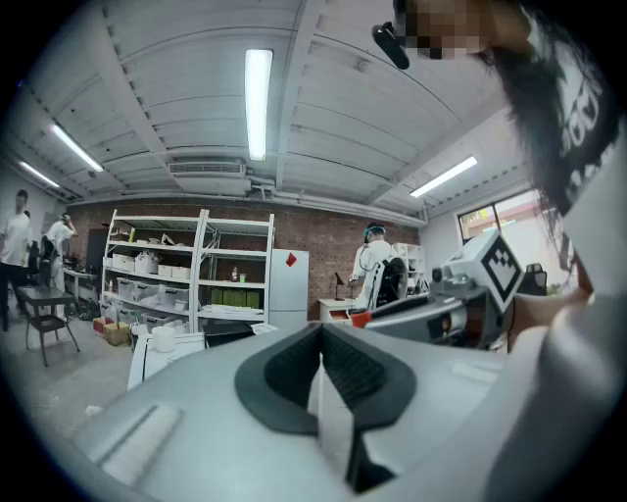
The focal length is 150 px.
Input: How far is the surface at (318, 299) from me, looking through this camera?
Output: 271.1 cm
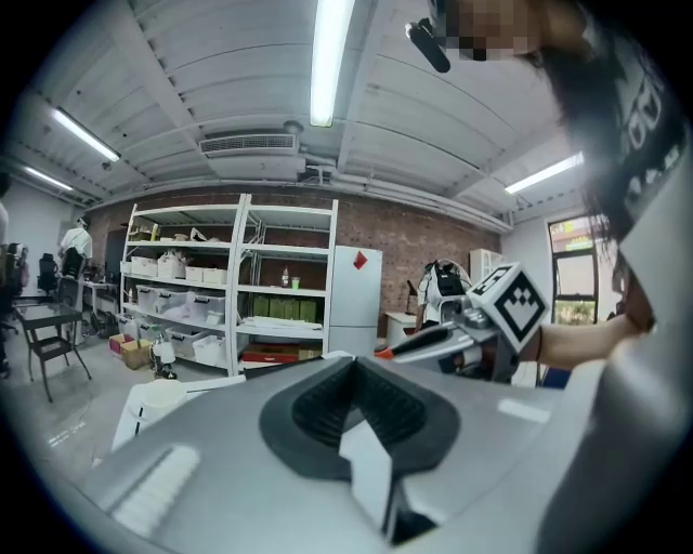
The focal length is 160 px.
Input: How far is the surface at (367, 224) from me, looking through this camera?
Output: 243.5 cm
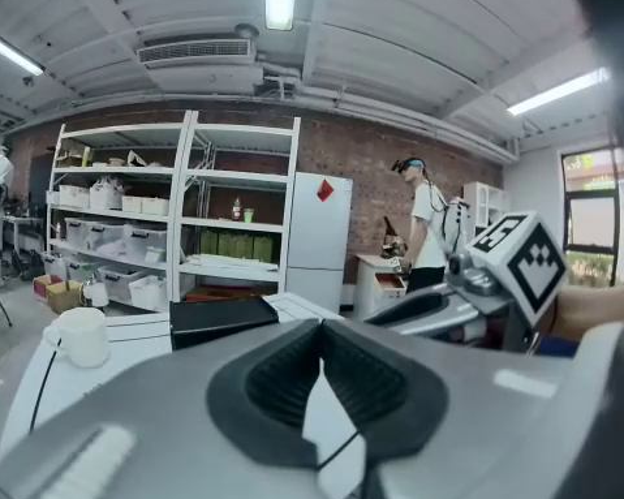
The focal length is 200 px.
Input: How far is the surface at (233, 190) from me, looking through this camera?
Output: 209.9 cm
